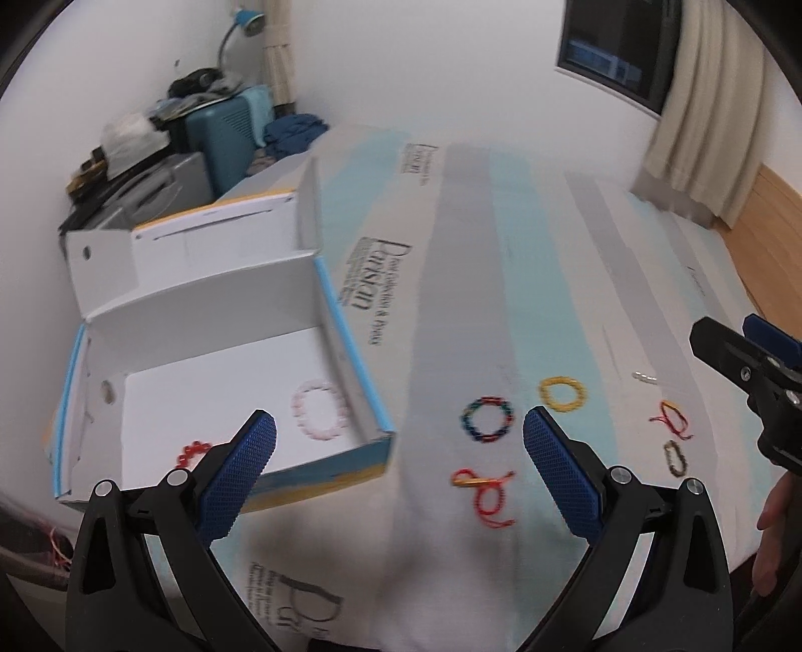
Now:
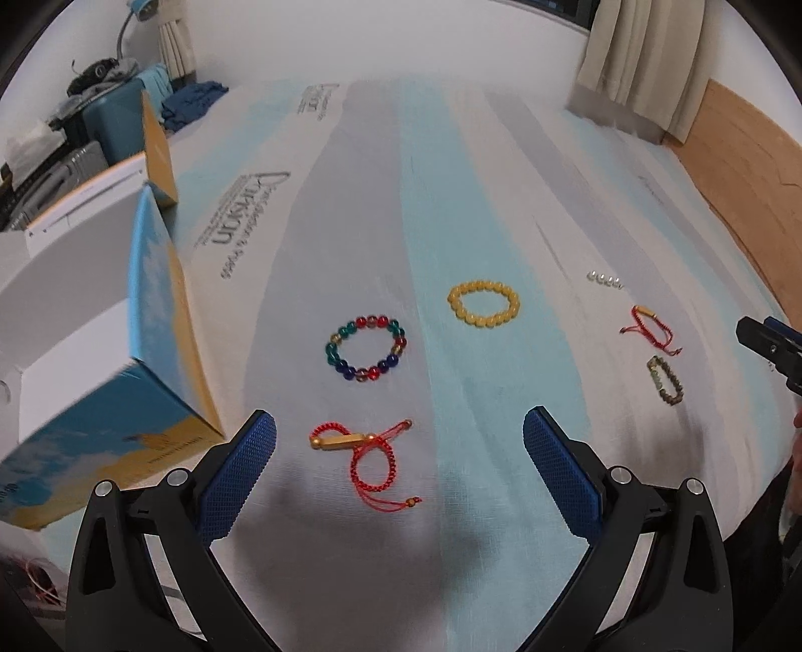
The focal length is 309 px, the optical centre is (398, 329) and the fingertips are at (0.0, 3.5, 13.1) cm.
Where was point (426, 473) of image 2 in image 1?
[519, 506]
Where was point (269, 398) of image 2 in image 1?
[423, 449]
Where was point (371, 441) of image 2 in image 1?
[490, 483]
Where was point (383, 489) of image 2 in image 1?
[494, 514]
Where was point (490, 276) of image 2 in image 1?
[567, 372]
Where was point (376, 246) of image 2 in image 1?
[490, 338]
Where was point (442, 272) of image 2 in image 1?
[536, 365]
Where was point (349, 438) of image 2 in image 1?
[477, 480]
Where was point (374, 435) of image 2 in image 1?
[492, 479]
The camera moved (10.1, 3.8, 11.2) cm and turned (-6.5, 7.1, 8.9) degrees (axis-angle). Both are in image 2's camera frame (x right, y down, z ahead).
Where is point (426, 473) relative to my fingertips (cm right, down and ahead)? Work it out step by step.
In image 1: (519, 506)
Lens distortion: too large to triangulate
Depth ≈ 20.0 cm
Right of the camera ≈ 1.9 cm
Down from the camera ≈ 10.2 cm
From the fingertips = (right, down, depth) - fingertips = (1.9, 10.2, 20.0) - (0.0, 3.5, 13.1) = (1.9, 6.7, 6.9) cm
Between the fingers? no
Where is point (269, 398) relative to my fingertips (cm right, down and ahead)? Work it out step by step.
In image 1: (423, 449)
Lens distortion: too large to triangulate
Depth ≈ 21.8 cm
Right of the camera ≈ -9.9 cm
Down from the camera ≈ 5.3 cm
From the fingertips = (right, down, depth) - fingertips = (-9.9, 5.3, 21.8) - (0.0, 3.5, 13.1) = (-9.9, 1.8, 8.7) cm
Between the fingers? no
